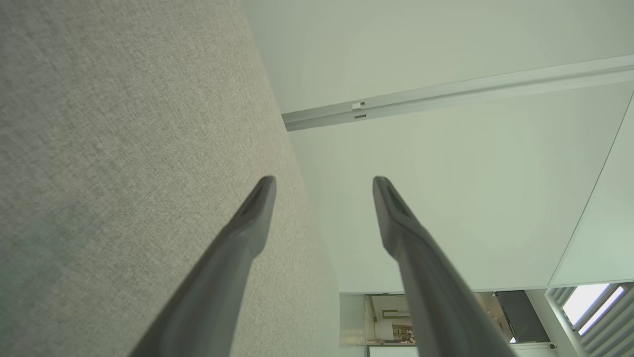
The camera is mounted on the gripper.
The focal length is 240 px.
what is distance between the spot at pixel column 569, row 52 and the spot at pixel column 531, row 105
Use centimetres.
about 14.1 centimetres
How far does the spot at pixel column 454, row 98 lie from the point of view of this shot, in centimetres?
about 65.2 centimetres
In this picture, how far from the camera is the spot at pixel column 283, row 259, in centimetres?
about 33.0 centimetres
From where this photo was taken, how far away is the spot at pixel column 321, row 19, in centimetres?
about 58.0 centimetres
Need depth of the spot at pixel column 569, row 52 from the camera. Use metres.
about 0.547 metres
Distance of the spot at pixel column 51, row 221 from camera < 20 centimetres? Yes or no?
yes
